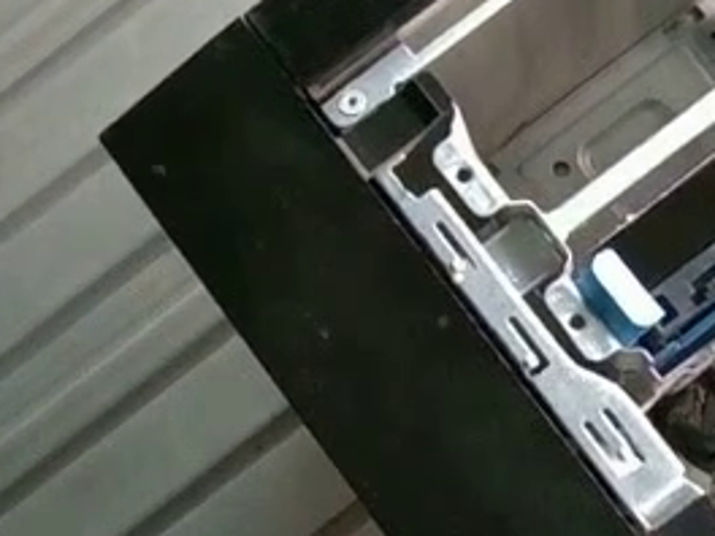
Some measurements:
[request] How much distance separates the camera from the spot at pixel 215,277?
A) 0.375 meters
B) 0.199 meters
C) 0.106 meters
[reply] B) 0.199 meters
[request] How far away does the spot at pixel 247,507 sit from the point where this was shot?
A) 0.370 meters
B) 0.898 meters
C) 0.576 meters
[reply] A) 0.370 meters
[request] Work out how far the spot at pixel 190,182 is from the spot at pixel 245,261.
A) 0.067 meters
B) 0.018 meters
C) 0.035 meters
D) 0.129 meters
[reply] B) 0.018 meters
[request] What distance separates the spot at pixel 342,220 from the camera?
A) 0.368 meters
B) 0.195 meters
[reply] B) 0.195 meters
